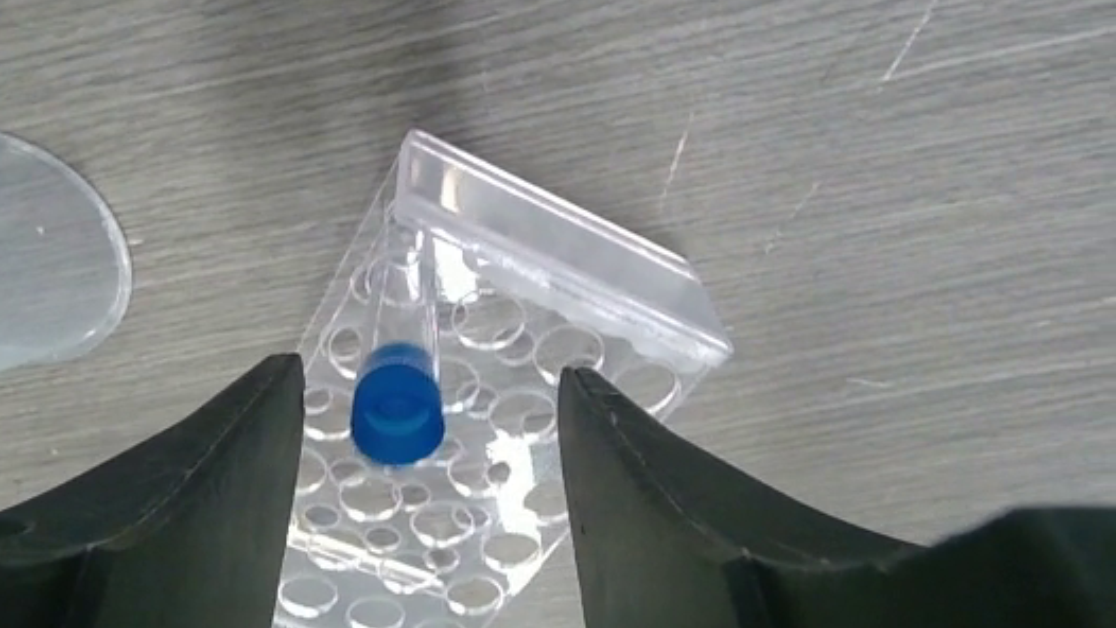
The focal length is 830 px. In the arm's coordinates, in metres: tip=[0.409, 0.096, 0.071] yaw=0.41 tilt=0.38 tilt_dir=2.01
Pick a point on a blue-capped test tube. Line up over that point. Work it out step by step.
Blue-capped test tube: at (399, 406)
Going straight down, the gripper lands at: (429, 327)
Error right in the image ≈ -0.003 m
Error up in the image ≈ 0.021 m (measured parallel to the ground, though from here the point appears below the landing spot)
Image right, in the arm's axes = (cos(yaw), sin(yaw)) = (cos(0.41), sin(0.41)) = (0.917, 0.399)
Image up, in the arm's axes = (-sin(yaw), cos(yaw)) = (-0.399, 0.917)
Move = error right * image right + error up * image up = -0.003 * (0.917, 0.399) + 0.021 * (-0.399, 0.917) = (-0.011, 0.018) m
Goal = tip + move = (0.409, 0.096) + (-0.011, 0.018) = (0.398, 0.114) m
Length of the move = sqrt((-0.011)^2 + 0.018^2) = 0.021 m
Already lined up (within 0.02 m)? 0.021 >= 0.02, so no
